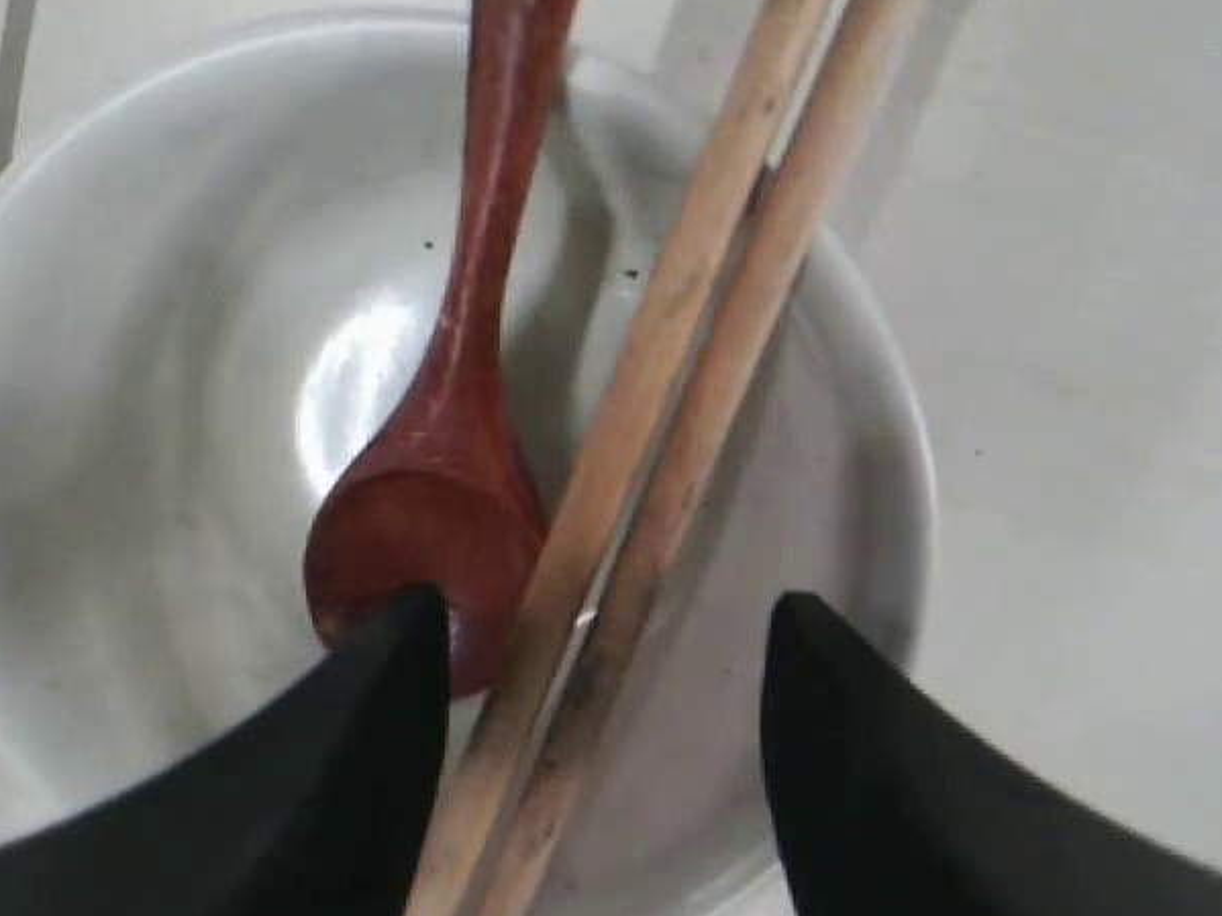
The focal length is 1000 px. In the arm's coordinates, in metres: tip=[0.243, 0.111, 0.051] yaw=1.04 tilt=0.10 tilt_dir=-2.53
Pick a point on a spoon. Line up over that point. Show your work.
Spoon: at (441, 513)
Spot straight below the gripper: (601, 629)
Offset right in the picture: about -0.026 m
Offset up in the picture: about 0.007 m
Picture right, in the arm's axes = (cos(yaw), sin(yaw)) = (cos(1.04), sin(1.04)) = (0.506, 0.862)
Picture up, in the arm's axes = (-sin(yaw), cos(yaw)) = (-0.862, 0.506)
Move = offset right * picture right + offset up * picture up = -0.026 * (0.506, 0.862) + 0.007 * (-0.862, 0.506) = (-0.019, -0.019) m
Goal = tip + move = (0.243, 0.111) + (-0.019, -0.019) = (0.224, 0.092) m
Length of the move = sqrt((-0.019)^2 + (-0.019)^2) = 0.027 m
Lined up before moving (within 0.02 m)? 0.027 >= 0.02, so no
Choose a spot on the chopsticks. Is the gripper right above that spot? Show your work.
Chopsticks: at (717, 347)
Spot straight below the gripper: (601, 629)
Offset right in the picture: about 0.012 m
Offset up in the picture: about 0.038 m
Picture right, in the arm's axes = (cos(yaw), sin(yaw)) = (cos(1.04), sin(1.04)) = (0.506, 0.862)
Picture up, in the arm's axes = (-sin(yaw), cos(yaw)) = (-0.862, 0.506)
Move = offset right * picture right + offset up * picture up = 0.012 * (0.506, 0.862) + 0.038 * (-0.862, 0.506) = (-0.027, 0.030) m
Goal = tip + move = (0.243, 0.111) + (-0.027, 0.030) = (0.216, 0.141) m
Length of the move = sqrt((-0.027)^2 + 0.030^2) = 0.040 m
Lined up (within 0.02 m)? 0.040 >= 0.02, so no
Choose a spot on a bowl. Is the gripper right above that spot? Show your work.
Bowl: at (115, 368)
Spot straight below the gripper: (601, 629)
Offset right in the picture: about -0.073 m
Offset up in the picture: about 0.028 m
Picture right, in the arm's axes = (cos(yaw), sin(yaw)) = (cos(1.04), sin(1.04)) = (0.506, 0.862)
Picture up, in the arm's axes = (-sin(yaw), cos(yaw)) = (-0.862, 0.506)
Move = offset right * picture right + offset up * picture up = -0.073 * (0.506, 0.862) + 0.028 * (-0.862, 0.506) = (-0.061, -0.049) m
Goal = tip + move = (0.243, 0.111) + (-0.061, -0.049) = (0.182, 0.062) m
Length of the move = sqrt((-0.061)^2 + (-0.049)^2) = 0.078 m
Lined up (within 0.02 m)? 0.078 >= 0.02, so no
